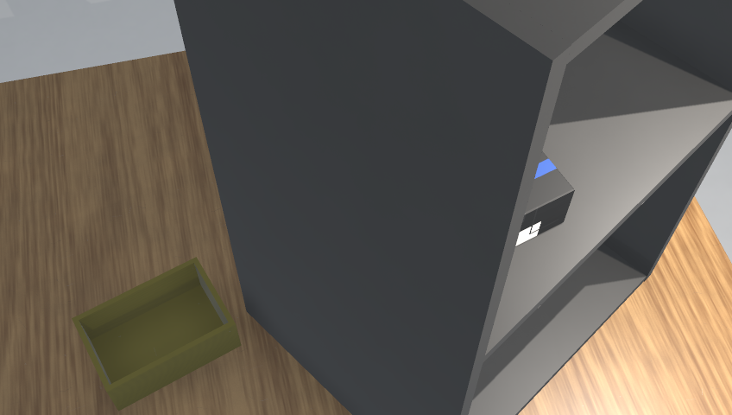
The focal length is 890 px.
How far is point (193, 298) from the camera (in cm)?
81.0
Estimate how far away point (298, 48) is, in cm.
41.8
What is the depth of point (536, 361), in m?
0.769
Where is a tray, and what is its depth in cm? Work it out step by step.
Pixel: (157, 333)
Endpoints: (135, 287), (180, 377)
Size in pixels = sqrt((180 - 135)**2 + (377 - 287)**2) = 101 px
True size ~ 8.7 cm
Distance from the camera = focal length * true size / size in pixels = 890 * 8.7 / 101 = 76.7 cm
